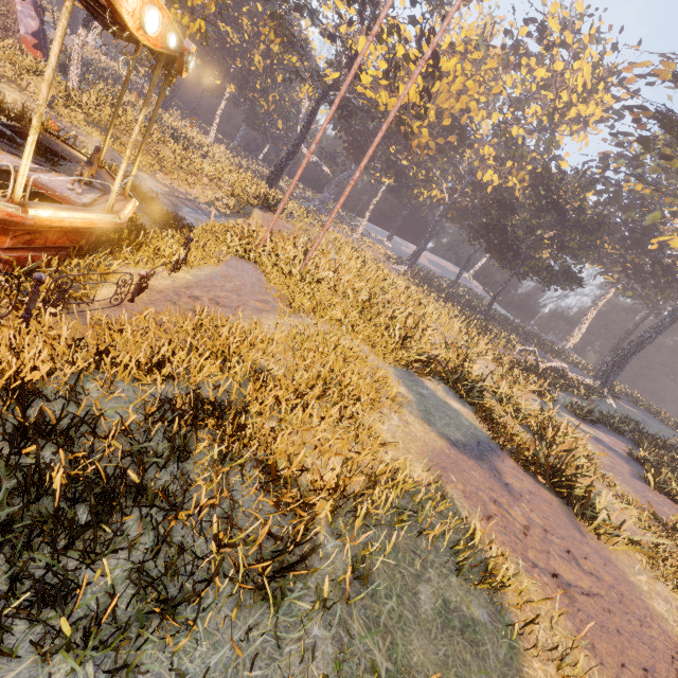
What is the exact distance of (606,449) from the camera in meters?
15.2

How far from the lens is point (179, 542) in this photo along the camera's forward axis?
10.4 ft

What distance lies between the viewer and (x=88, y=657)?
234 cm

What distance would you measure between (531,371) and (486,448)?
59.3ft

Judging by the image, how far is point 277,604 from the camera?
9.09ft

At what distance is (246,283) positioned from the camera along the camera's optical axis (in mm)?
9953

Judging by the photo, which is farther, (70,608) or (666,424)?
(666,424)

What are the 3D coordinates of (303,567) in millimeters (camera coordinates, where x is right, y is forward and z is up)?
(-349, 3338, -2248)

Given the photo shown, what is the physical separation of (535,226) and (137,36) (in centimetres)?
4570

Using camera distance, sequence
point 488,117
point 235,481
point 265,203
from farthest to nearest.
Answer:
1. point 488,117
2. point 265,203
3. point 235,481

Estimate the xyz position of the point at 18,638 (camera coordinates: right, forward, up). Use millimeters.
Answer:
(-2140, 2264, -1998)

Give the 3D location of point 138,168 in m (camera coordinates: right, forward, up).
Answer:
(-12.04, 20.33, 10.20)

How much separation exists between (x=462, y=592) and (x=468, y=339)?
2069 cm

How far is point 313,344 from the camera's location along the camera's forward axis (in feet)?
24.8

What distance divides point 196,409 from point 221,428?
42 centimetres

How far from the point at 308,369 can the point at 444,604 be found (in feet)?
13.8

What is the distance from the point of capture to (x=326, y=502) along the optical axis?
413 centimetres

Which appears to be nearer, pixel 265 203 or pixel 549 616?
pixel 549 616

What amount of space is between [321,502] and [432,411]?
5500mm

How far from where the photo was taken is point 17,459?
3.45 metres

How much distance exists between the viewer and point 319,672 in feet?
8.73

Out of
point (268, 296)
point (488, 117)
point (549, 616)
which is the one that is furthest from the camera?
point (488, 117)

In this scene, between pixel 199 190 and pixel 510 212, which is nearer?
pixel 199 190
